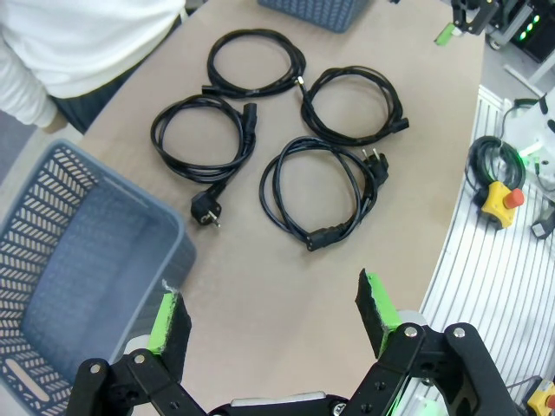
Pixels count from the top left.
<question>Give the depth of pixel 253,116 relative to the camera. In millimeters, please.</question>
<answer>445 millimeters</answer>
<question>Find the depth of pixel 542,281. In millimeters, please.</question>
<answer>575 millimeters</answer>
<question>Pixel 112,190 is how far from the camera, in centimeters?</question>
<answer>40.0 centimeters</answer>
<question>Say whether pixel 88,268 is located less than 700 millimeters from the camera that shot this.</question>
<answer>yes</answer>
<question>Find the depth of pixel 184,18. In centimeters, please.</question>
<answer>54.0 centimeters</answer>
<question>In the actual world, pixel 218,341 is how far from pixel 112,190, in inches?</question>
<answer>10.0 inches</answer>
